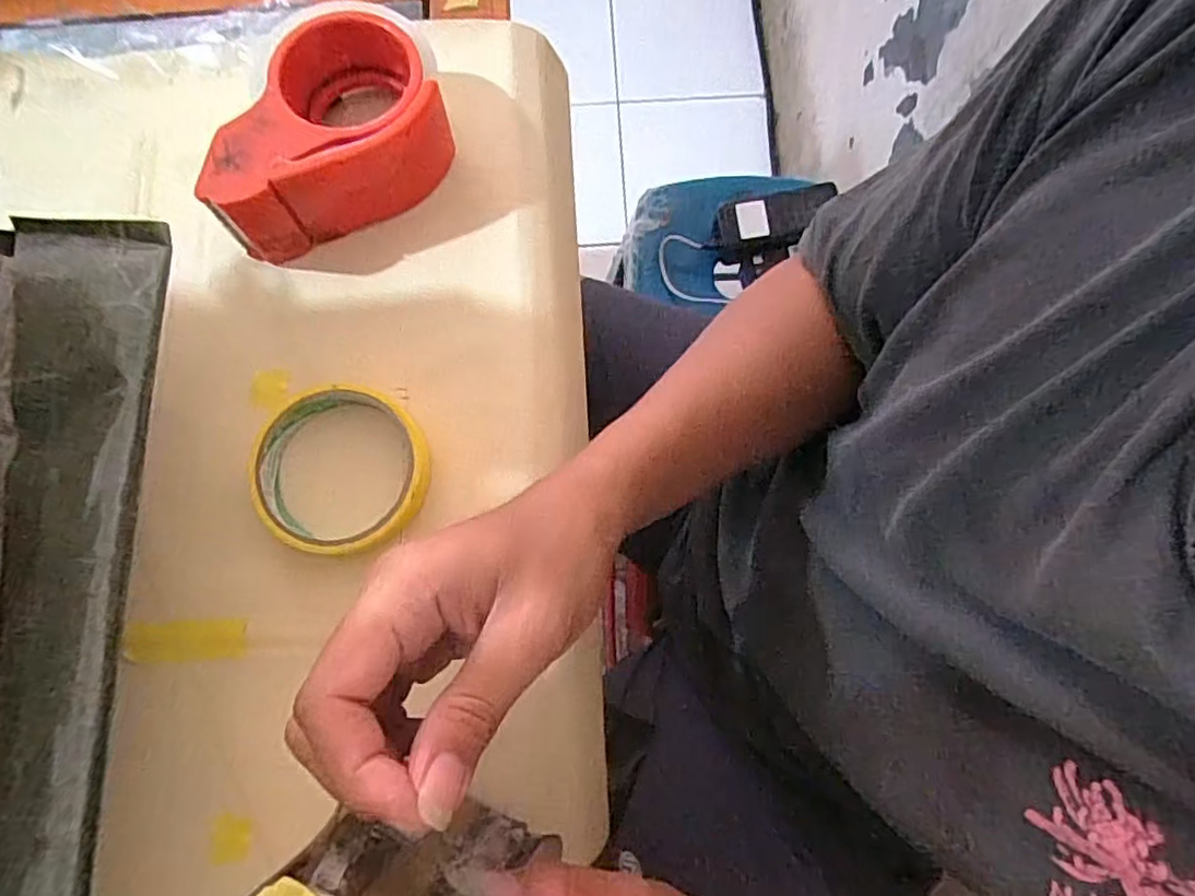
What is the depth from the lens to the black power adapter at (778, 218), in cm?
72.4
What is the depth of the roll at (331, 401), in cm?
36.2
